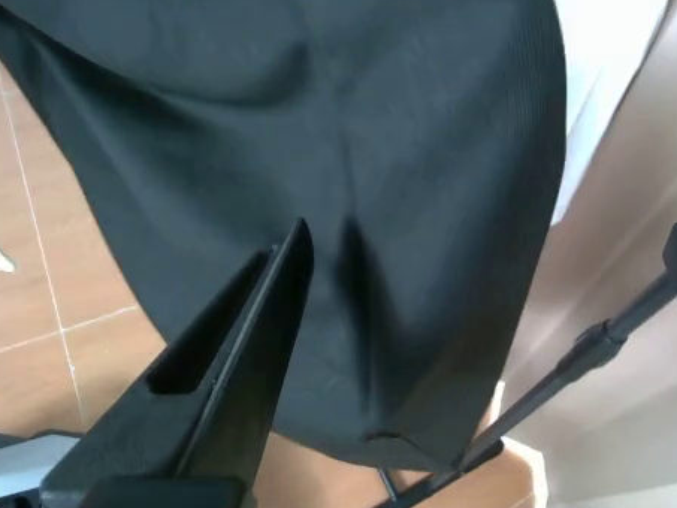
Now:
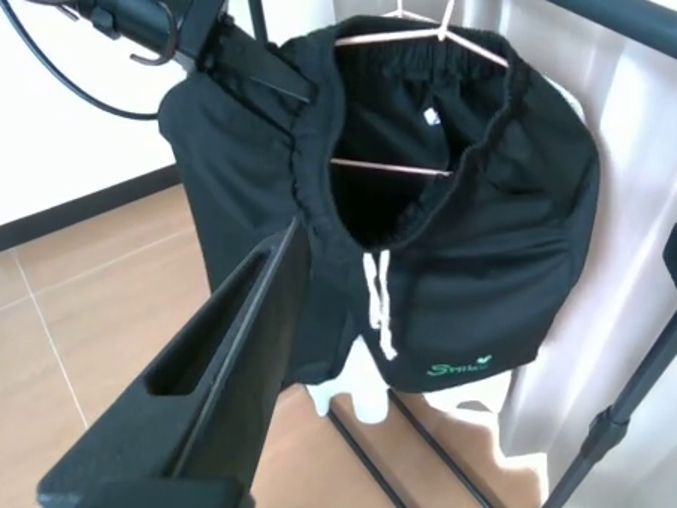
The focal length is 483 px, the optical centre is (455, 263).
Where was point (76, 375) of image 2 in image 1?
[37, 187]
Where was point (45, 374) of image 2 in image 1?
[3, 177]
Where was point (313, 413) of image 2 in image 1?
hidden
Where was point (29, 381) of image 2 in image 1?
out of view
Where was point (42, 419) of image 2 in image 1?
out of view
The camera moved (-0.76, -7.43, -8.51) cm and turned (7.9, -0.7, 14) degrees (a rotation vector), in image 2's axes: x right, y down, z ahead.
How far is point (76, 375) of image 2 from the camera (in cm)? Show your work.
Same point in image 1: (37, 187)
Lens distortion: too large to triangulate
Depth by eye ≈ 129.8 cm
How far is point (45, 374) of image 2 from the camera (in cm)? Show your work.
Same point in image 1: (3, 177)
Lens distortion: too large to triangulate
Depth by eye ≈ 129.0 cm
